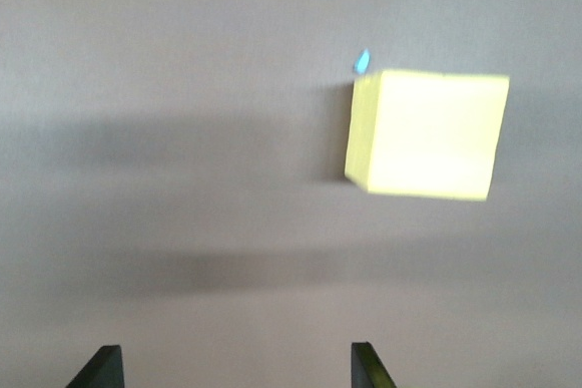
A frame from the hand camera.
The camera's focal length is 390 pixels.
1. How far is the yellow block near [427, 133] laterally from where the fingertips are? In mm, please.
93 right
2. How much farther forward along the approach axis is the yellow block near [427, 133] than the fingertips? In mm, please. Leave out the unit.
40
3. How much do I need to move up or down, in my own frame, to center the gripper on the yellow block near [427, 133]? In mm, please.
92 up
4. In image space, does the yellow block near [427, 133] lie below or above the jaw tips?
above
